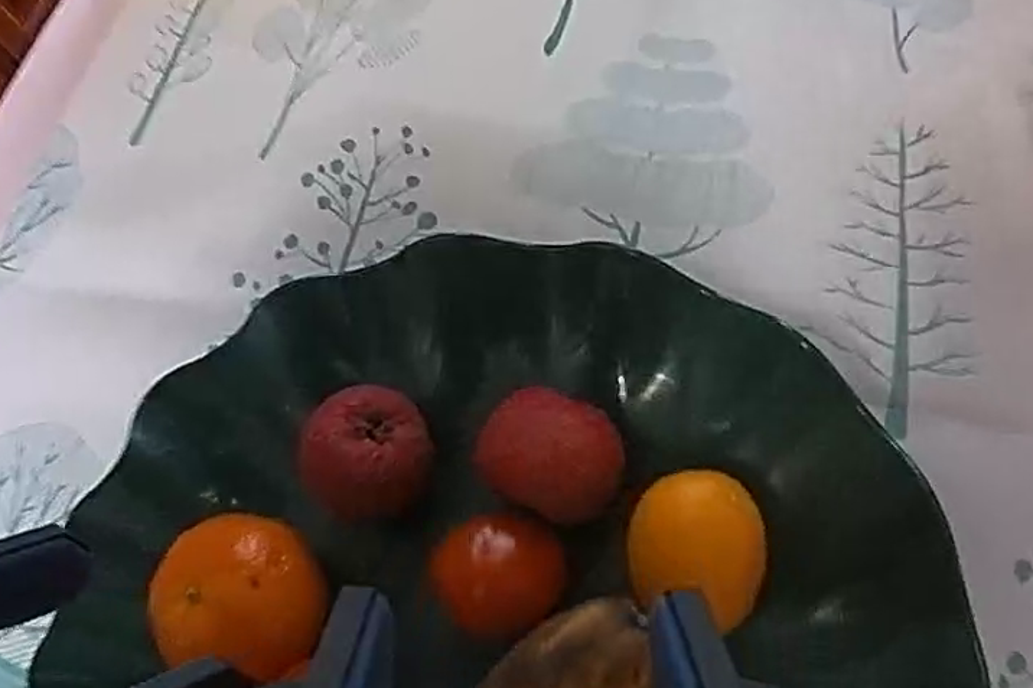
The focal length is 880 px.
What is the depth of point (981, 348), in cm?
20.6
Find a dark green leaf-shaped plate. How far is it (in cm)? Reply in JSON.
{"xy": [863, 623], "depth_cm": 17.8}
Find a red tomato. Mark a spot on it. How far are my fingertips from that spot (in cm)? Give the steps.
Where the fingertips would meet: pixel (526, 625), depth ≈ 12.9 cm
Red tomato: pixel (495, 571), depth ≈ 19.0 cm
Ahead = object depth - fingertip depth = 19.0 - 12.9 = 6.1 cm
Right of the fingertips ≈ -0.6 cm
Down from the fingertips ≈ 0.5 cm
Distance = √(ahead² + right² + down²) = √(6.1² + (-0.6)² + 0.5²) = 6.1 cm
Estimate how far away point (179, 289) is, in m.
0.28
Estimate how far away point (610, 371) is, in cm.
21.3
